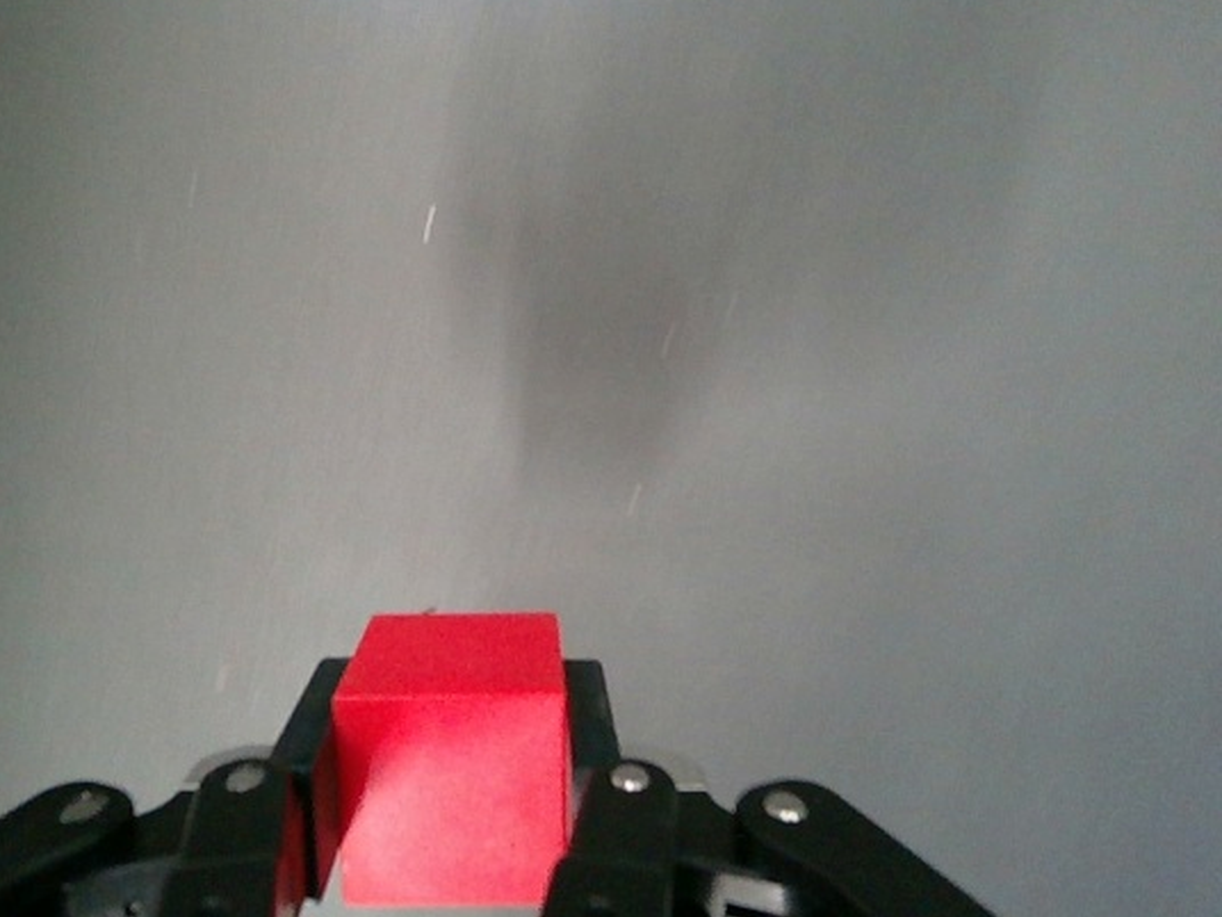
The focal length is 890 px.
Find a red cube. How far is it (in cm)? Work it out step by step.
Position in the image: (450, 710)
Opposite edges: (451, 617), (451, 904)
Apparent span = 904 − 617 = 287 px
Real span ≈ 4.4 cm
Depth = focal length × real span / apparent span = 890 × 4.4 / 287 = 13.6 cm
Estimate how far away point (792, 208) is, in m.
0.219
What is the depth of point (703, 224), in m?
0.221
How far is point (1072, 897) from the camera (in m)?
0.249
